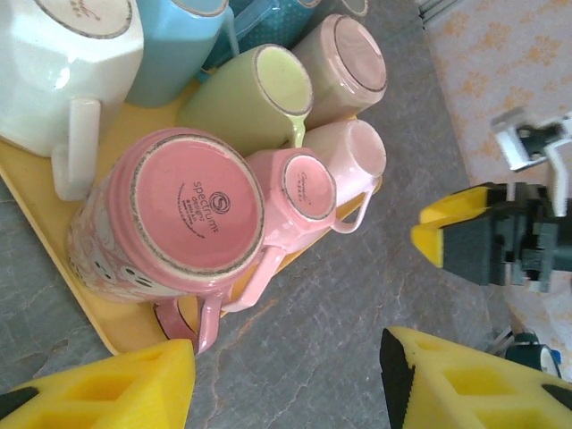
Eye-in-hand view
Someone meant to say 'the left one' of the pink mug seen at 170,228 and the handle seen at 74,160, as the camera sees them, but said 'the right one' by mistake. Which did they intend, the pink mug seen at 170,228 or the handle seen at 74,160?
The handle
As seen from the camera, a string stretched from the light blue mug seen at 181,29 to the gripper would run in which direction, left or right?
Right
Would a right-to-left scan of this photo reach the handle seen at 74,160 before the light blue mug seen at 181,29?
No
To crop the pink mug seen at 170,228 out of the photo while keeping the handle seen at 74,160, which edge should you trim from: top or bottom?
Bottom
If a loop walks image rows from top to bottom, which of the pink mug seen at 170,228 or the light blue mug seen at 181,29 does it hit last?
The pink mug
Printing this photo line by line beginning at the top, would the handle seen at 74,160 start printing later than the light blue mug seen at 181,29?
Yes
